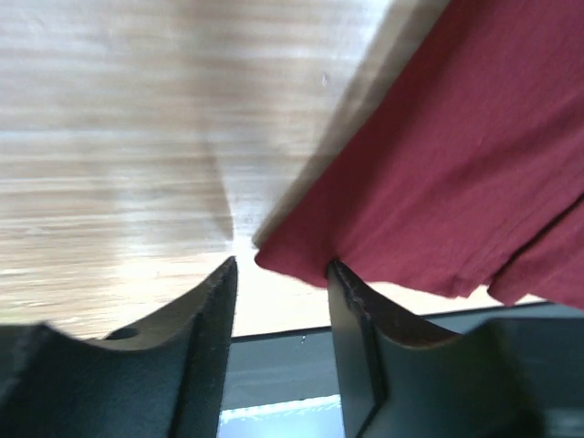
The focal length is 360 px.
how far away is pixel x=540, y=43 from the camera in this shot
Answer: 0.111 meters.
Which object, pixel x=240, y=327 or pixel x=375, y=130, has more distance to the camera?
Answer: Pixel x=240, y=327.
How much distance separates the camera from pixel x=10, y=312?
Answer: 0.161 meters.
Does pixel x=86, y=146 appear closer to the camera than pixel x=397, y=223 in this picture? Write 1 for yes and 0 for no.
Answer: 1
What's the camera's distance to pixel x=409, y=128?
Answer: 0.122 meters.
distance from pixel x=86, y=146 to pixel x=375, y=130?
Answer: 0.094 meters.
